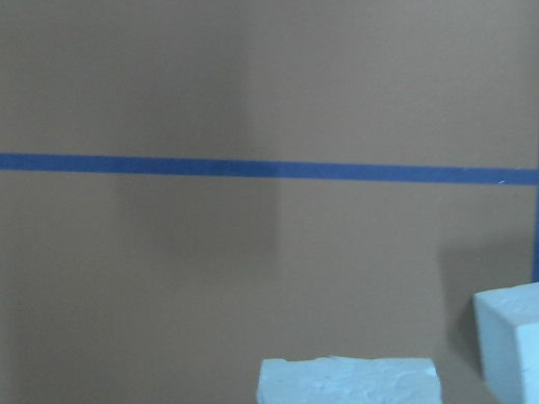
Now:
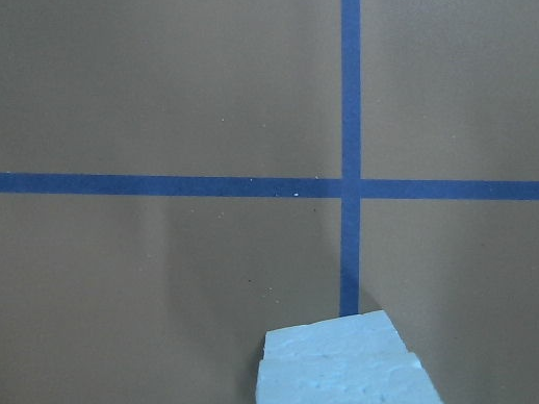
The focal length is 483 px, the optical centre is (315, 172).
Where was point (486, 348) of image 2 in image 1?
out of view
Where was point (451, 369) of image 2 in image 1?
out of view
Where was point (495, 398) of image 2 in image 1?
out of view
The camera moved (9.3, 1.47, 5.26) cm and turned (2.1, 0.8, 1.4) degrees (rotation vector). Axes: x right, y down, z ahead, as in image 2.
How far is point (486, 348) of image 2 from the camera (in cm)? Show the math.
Match in image 1: out of view, so can't triangulate
Depth by eye ≈ 25.8 cm
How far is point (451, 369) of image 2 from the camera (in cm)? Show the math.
Match in image 1: out of view, so can't triangulate
Depth by eye ≈ 25.6 cm
